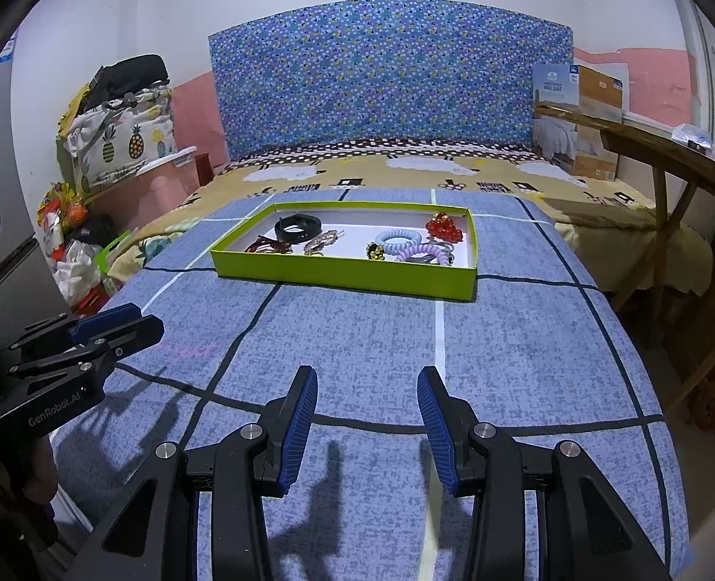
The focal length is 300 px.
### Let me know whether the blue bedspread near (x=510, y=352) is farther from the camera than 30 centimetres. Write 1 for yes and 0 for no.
0

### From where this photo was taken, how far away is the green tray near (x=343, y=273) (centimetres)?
around 26.6 centimetres

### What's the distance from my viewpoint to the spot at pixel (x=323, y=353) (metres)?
around 0.214 metres

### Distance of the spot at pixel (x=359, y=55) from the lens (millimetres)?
around 1117 millimetres

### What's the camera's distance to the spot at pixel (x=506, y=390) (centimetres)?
around 16.8 centimetres

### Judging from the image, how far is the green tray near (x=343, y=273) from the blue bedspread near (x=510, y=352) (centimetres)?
around 15.7 centimetres

